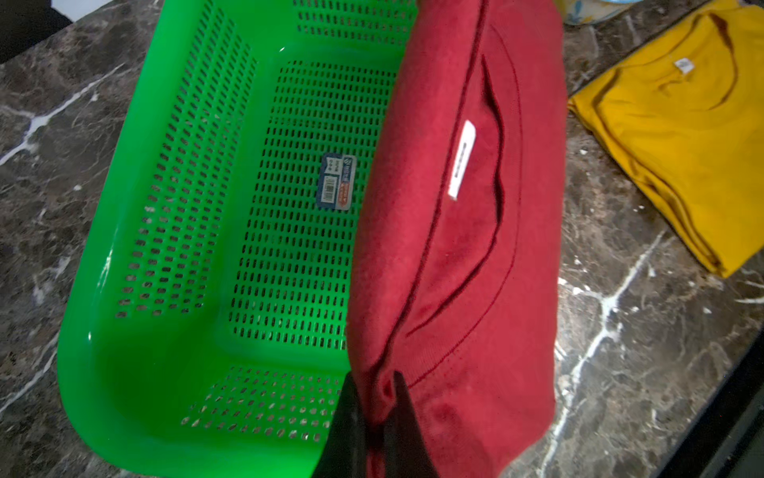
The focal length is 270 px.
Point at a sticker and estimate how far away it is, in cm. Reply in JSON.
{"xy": [338, 165], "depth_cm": 26.6}
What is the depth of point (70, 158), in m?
0.28
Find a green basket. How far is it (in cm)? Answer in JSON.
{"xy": [203, 355], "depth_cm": 21.5}
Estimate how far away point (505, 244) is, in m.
0.14
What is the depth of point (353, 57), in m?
0.29
